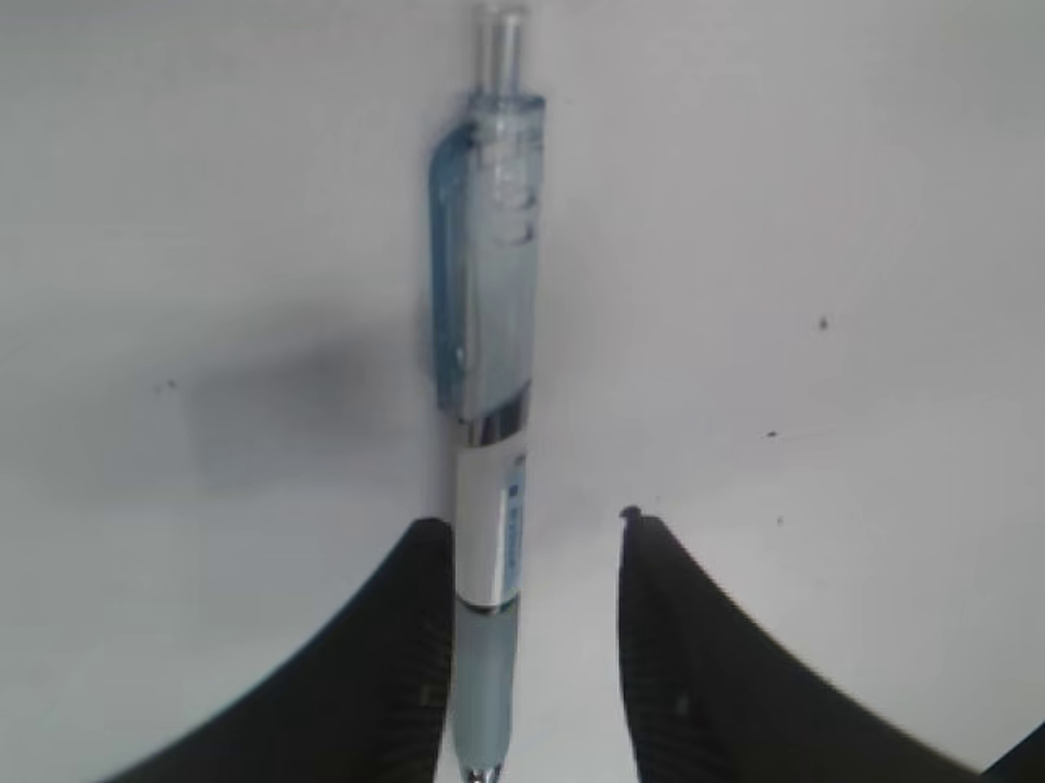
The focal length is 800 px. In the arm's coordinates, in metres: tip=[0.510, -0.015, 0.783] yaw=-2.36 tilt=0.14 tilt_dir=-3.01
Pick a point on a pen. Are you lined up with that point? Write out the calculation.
Pen: at (485, 424)
Spot straight below the gripper: (528, 517)
Gap right in the image: about -0.006 m
Gap up in the image: about 0.019 m
Image right, in the arm's axes = (cos(yaw), sin(yaw)) = (cos(-2.36), sin(-2.36)) = (-0.710, -0.704)
Image up, in the arm's axes = (-sin(yaw), cos(yaw)) = (0.704, -0.710)
Move = gap right * image right + gap up * image up = -0.006 * (-0.710, -0.704) + 0.019 * (0.704, -0.710) = (0.018, -0.009) m
New position = tip + move = (0.510, -0.015) + (0.018, -0.009) = (0.528, -0.024) m
Distance to move = sqrt(0.018^2 + (-0.009)^2) = 0.02012 m
Lined up (within 0.02 m)? 0.02012 >= 0.02, so no
